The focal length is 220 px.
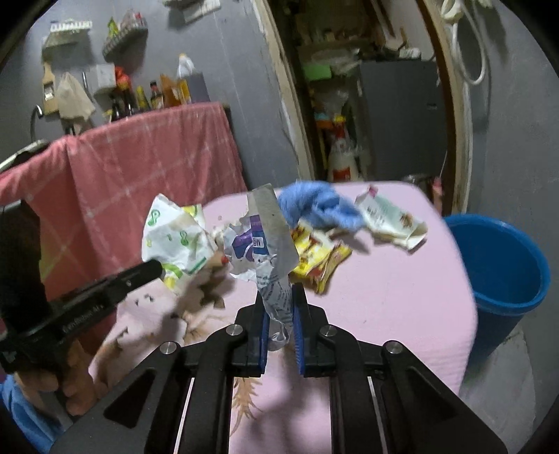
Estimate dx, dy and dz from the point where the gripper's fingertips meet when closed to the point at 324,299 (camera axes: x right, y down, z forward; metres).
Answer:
(0.041, 0.022, 0.051)

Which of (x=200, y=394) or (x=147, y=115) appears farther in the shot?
(x=147, y=115)

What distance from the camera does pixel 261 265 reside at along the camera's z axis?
0.09 m

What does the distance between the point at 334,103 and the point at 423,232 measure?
185.4 centimetres

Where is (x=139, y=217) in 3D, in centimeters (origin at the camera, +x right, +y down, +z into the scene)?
(-26.3, -3.0, 35.1)

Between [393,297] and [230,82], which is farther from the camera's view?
[230,82]

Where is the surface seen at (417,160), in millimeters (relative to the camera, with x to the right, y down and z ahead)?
(801, -414, 988)

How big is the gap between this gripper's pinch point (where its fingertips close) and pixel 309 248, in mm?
90

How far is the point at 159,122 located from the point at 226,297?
43.1 centimetres

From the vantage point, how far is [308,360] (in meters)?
0.07

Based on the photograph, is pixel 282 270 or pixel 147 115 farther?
pixel 147 115

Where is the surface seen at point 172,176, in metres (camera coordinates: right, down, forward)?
(-0.241, -0.130, 0.442)

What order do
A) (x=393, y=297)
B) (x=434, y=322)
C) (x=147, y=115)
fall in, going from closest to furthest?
1. (x=434, y=322)
2. (x=393, y=297)
3. (x=147, y=115)

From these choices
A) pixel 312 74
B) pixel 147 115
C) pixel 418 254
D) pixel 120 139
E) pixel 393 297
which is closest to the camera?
pixel 393 297

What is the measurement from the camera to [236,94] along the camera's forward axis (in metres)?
0.70

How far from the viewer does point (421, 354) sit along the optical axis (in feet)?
0.35

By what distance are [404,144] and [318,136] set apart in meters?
0.72

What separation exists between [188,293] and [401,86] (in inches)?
49.98

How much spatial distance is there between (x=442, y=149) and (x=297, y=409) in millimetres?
1378

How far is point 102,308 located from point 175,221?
0.11 metres

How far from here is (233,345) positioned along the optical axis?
7.1 cm

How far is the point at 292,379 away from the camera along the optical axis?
13.5 centimetres

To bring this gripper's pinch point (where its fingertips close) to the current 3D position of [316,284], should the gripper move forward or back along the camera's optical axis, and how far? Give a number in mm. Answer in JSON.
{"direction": "forward", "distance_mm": 57}

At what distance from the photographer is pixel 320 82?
60.30 inches

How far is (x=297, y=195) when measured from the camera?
0.861 ft

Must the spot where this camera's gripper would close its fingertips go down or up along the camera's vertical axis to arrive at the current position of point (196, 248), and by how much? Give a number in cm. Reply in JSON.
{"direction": "up", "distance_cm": 2.2}

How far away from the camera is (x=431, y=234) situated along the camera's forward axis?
20.9 centimetres
